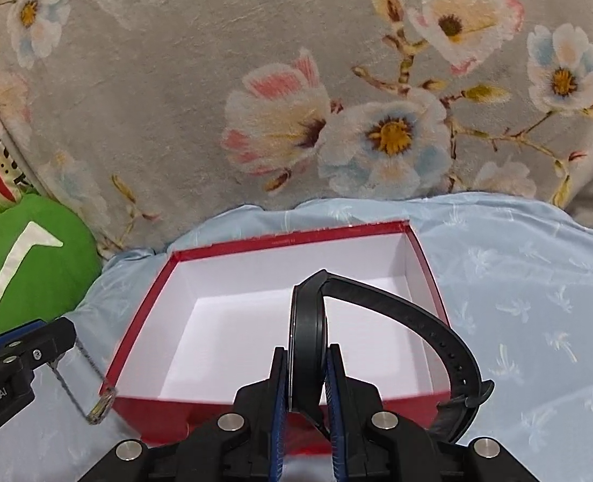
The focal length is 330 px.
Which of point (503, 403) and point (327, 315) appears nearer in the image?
point (503, 403)

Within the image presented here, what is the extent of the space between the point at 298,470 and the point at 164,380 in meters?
0.209

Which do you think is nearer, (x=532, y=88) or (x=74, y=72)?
(x=532, y=88)

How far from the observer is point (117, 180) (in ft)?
1.799

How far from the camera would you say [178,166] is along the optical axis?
53.5cm

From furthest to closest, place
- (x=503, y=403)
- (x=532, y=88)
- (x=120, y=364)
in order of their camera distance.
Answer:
(x=532, y=88), (x=120, y=364), (x=503, y=403)

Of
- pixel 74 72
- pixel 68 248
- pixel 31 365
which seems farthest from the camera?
pixel 68 248

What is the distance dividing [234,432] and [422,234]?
46.3cm

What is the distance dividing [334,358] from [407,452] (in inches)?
1.81

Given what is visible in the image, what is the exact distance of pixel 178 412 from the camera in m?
0.247

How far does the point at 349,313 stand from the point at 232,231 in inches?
9.65

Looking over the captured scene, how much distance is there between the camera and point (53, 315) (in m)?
0.547

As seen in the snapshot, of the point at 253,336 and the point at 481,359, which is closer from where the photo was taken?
the point at 481,359

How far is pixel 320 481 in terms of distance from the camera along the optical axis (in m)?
0.238

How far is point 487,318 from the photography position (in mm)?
357

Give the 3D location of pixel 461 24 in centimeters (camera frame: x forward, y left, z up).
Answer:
(34.2, -21.6, 30.1)

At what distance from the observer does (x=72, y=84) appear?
418 millimetres

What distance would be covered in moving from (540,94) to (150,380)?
67.4 centimetres

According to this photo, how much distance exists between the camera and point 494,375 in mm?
288

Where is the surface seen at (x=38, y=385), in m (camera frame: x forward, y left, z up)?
(0.390, 0.434, -0.222)

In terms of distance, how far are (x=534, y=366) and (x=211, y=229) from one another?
526mm

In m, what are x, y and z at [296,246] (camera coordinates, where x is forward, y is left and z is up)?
(0.436, 0.000, -0.008)

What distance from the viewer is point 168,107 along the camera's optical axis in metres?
0.458
